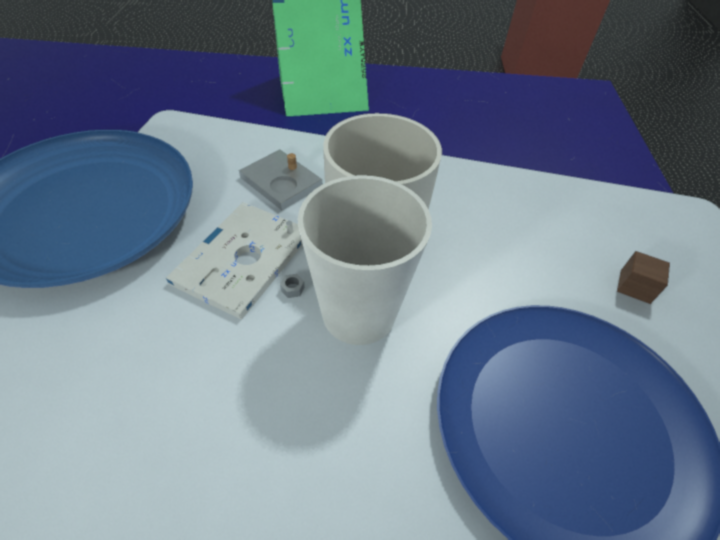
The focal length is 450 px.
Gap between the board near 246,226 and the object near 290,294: 9 mm
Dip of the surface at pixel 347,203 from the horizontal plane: 83 degrees
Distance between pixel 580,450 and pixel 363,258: 186 mm
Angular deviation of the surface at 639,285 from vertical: 0 degrees
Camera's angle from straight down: 39 degrees
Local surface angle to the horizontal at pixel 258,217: 0 degrees
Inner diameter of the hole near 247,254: 21 mm
